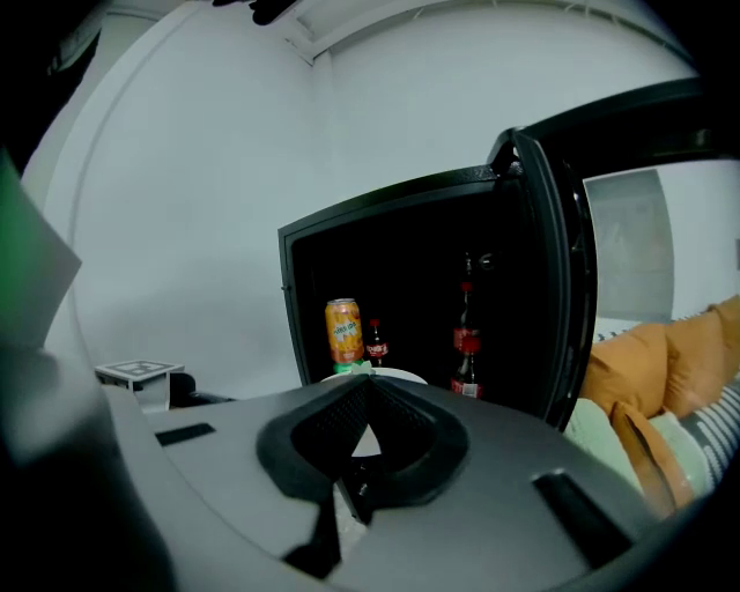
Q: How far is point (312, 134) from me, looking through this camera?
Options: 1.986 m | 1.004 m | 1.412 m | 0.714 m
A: 0.714 m
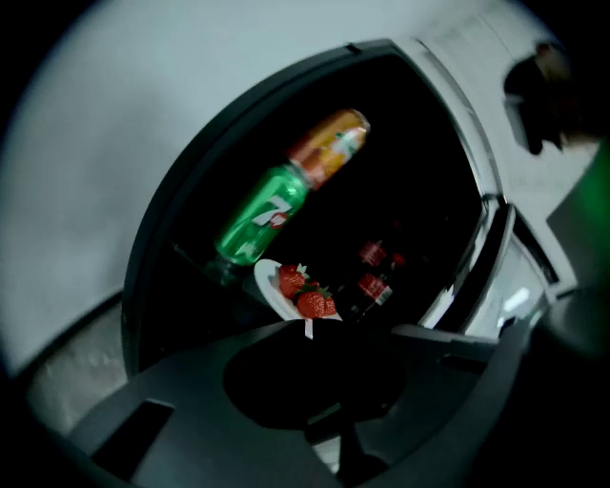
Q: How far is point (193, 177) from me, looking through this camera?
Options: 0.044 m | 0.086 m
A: 0.086 m
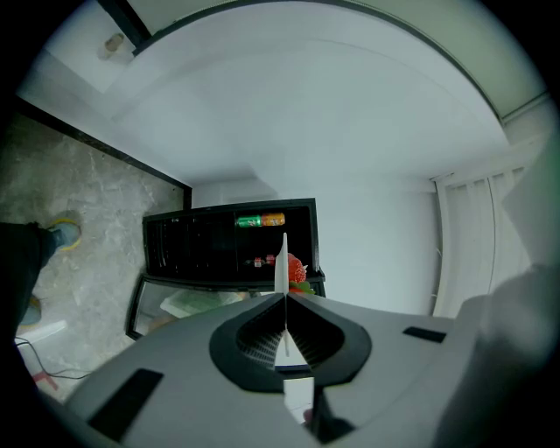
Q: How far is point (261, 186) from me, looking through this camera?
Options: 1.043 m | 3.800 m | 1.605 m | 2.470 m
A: 1.043 m
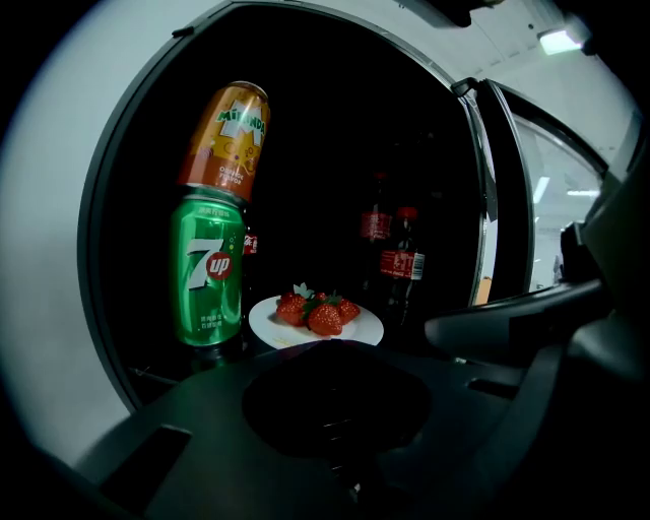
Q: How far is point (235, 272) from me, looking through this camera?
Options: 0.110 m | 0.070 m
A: 0.110 m
